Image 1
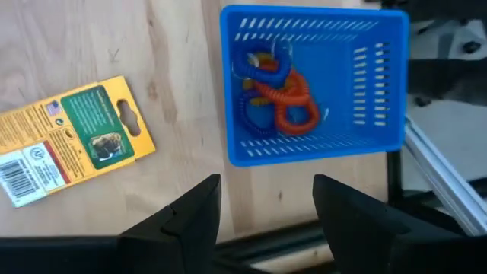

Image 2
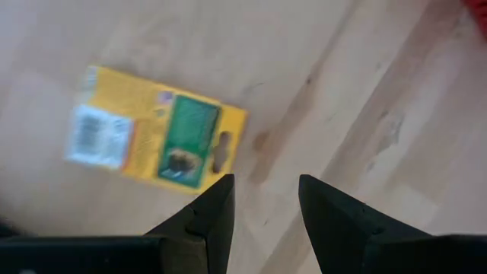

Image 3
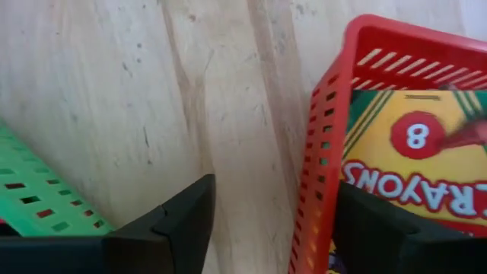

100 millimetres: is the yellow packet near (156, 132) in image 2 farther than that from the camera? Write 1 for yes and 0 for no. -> 1
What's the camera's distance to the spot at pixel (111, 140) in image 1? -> 205 millimetres
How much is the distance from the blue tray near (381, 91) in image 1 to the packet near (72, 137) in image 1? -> 272 millimetres
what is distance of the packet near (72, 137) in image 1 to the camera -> 196 millimetres
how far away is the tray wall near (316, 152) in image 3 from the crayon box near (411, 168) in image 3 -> 36 millimetres
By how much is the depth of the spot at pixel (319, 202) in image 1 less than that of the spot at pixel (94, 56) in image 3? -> 29 millimetres
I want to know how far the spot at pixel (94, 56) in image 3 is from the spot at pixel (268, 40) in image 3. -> 94 millimetres
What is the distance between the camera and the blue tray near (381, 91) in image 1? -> 231 millimetres
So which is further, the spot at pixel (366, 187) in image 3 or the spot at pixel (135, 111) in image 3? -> the spot at pixel (135, 111) in image 3
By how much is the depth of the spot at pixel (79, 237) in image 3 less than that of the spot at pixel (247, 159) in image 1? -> 153 millimetres
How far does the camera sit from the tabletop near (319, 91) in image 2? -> 181 millimetres
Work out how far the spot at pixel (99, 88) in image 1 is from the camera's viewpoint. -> 197 millimetres
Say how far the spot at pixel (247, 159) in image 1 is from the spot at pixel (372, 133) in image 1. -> 138 millimetres
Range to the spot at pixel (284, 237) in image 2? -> 199 millimetres
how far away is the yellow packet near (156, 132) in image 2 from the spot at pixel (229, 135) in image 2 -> 51 millimetres
